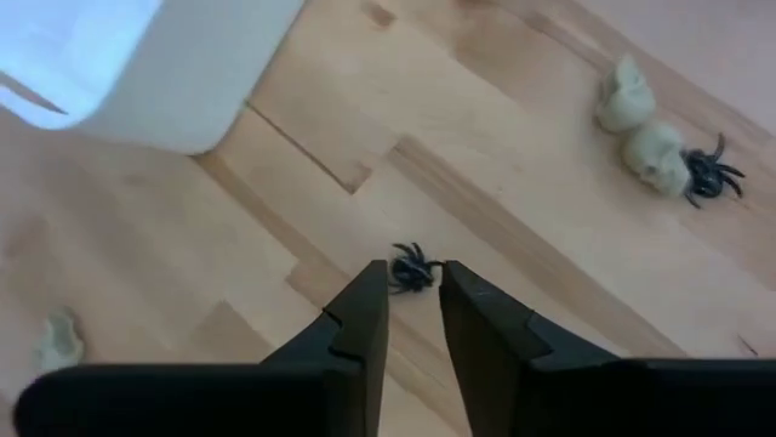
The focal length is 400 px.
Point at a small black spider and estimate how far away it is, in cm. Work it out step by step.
Position in the image: (414, 267)
Edge pixels: (415, 243), (415, 291)
Apparent span = 291 − 243 = 48 px
True span ≈ 2.4 cm
Depth = focal length × true span ÷ apparent span = 400 × 2.4 ÷ 48 = 20.0 cm
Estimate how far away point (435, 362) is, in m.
0.19
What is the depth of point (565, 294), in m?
0.18
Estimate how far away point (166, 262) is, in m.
0.22
